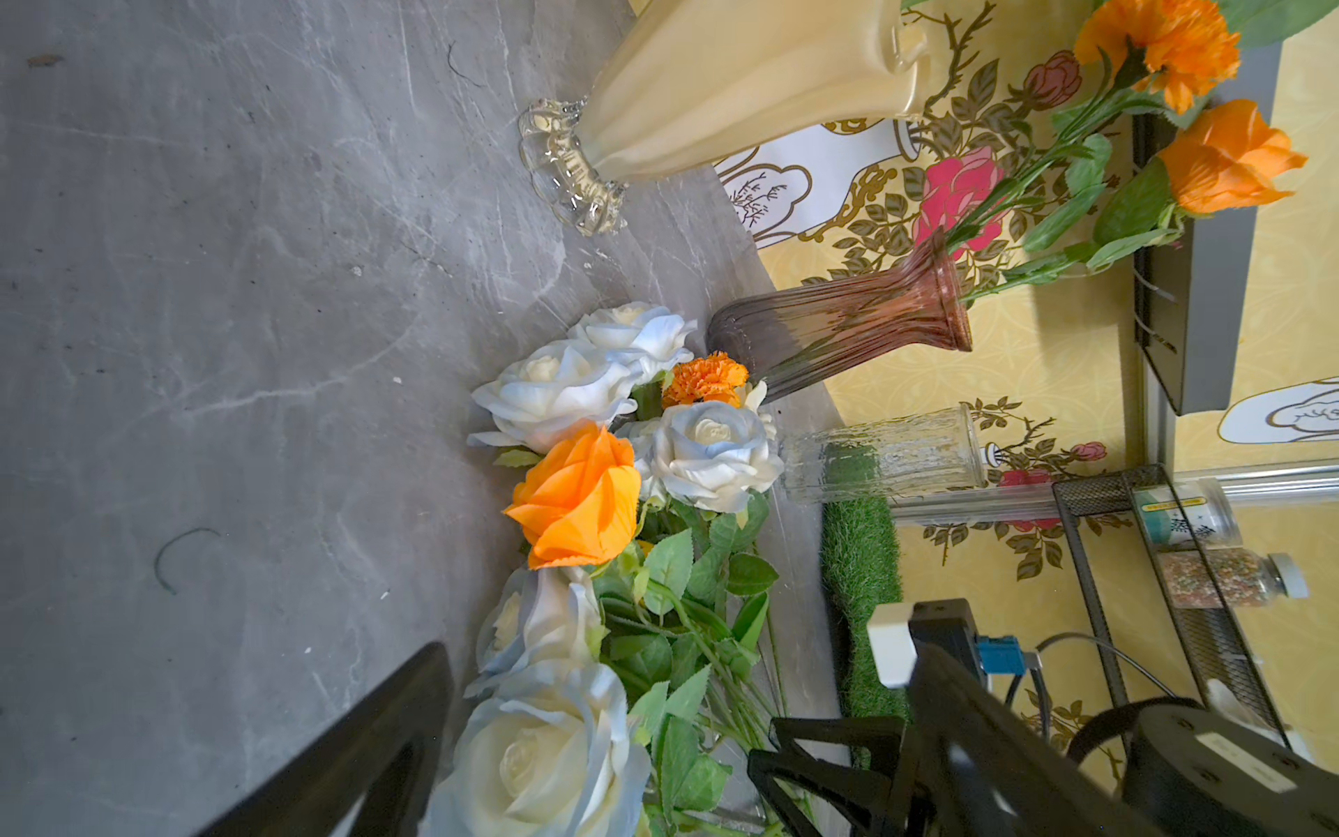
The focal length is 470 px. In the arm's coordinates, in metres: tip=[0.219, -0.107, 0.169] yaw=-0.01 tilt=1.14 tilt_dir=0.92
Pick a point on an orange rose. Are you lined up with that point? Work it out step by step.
Orange rose: at (574, 501)
Where the gripper would land if lowered straight down: (349, 629)
Gap right in the picture ≈ 0.050 m
Gap up in the picture ≈ 0.047 m
Picture right, in the arm's axes = (cos(yaw), sin(yaw)) = (cos(-0.01), sin(-0.01)) = (1.000, -0.010)
Picture up, in the arm's axes = (-sin(yaw), cos(yaw)) = (0.010, 1.000)
Move = gap right * picture right + gap up * picture up = 0.050 * (1.000, -0.010) + 0.047 * (0.010, 1.000) = (0.050, 0.046) m
Target = tip + move = (0.219, -0.107) + (0.050, 0.046) = (0.269, -0.061) m
Length of the move = sqrt(0.050^2 + 0.046^2) = 0.068 m
Lined up (within 0.02 m)? 0.068 >= 0.02, so no
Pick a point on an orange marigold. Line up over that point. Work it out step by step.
Orange marigold: at (1178, 30)
Where the gripper would land if lowered straight down: (349, 629)
Gap right in the picture ≈ 0.202 m
Gap up in the picture ≈ 0.266 m
Picture right, in the arm's axes = (cos(yaw), sin(yaw)) = (cos(-0.01), sin(-0.01)) = (1.000, -0.010)
Picture up, in the arm's axes = (-sin(yaw), cos(yaw)) = (0.010, 1.000)
Move = gap right * picture right + gap up * picture up = 0.202 * (1.000, -0.010) + 0.266 * (0.010, 1.000) = (0.205, 0.264) m
Target = tip + move = (0.219, -0.107) + (0.205, 0.264) = (0.424, 0.157) m
Length of the move = sqrt(0.205^2 + 0.264^2) = 0.334 m
Lined up already (within 0.02 m)? 0.334 >= 0.02, so no
